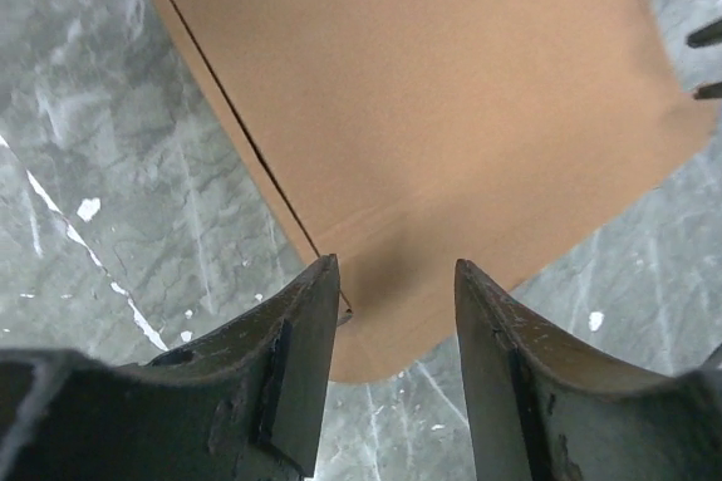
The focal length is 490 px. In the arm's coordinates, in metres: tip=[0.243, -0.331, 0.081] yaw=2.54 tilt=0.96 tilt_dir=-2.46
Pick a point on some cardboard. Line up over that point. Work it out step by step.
Cardboard: pixel (440, 84)
Where the gripper would land: (369, 260)
Error right in the image ≈ 0.028 m
Error up in the image ≈ 0.069 m
Image right, in the arm's axes = (cos(yaw), sin(yaw)) = (cos(2.54), sin(2.54)) = (-0.824, 0.566)
Image up, in the arm's axes = (-sin(yaw), cos(yaw)) = (-0.566, -0.824)
Move = error right × image right + error up × image up = 0.028 × (-0.824, 0.566) + 0.069 × (-0.566, -0.824) = (-0.062, -0.041) m
Goal = tip + move = (0.243, -0.331) + (-0.062, -0.041) = (0.181, -0.372) m
Distance to move = √((-0.062)² + (-0.041)²) = 0.074 m
Lined up already (within 0.02 m)? 0.074 ≥ 0.02, so no
